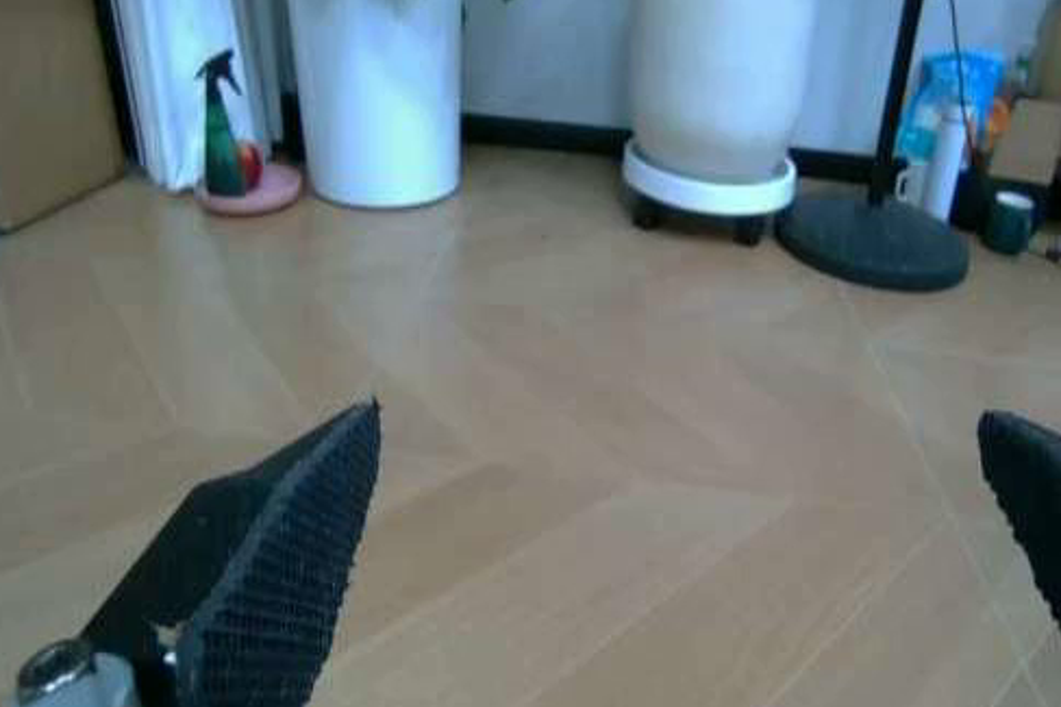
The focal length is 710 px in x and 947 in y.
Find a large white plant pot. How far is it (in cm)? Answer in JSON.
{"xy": [377, 40], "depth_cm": 141.4}
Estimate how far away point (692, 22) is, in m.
1.356
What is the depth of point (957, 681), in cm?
70.1
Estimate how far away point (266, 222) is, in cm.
142.9
